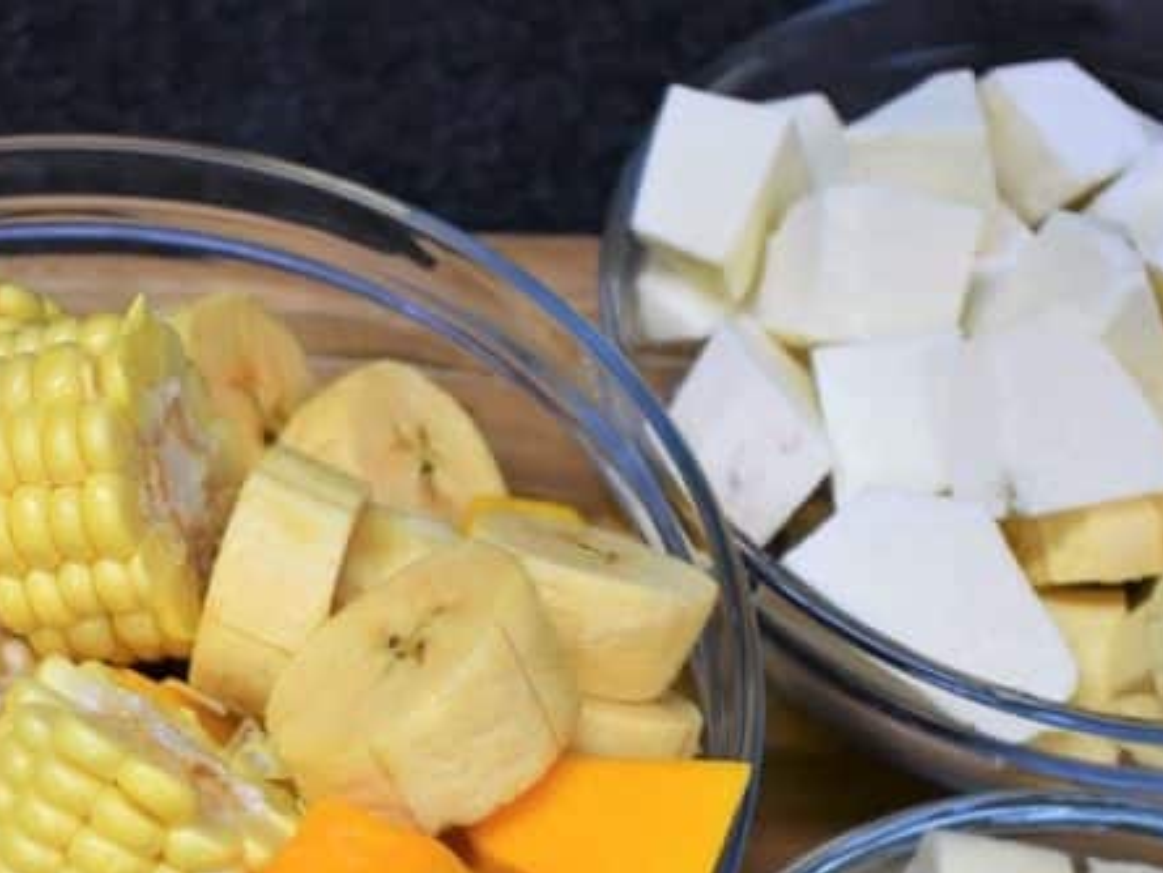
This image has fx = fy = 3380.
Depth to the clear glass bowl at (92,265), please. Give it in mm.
616 millimeters
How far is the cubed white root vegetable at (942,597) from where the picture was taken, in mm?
571 millimeters
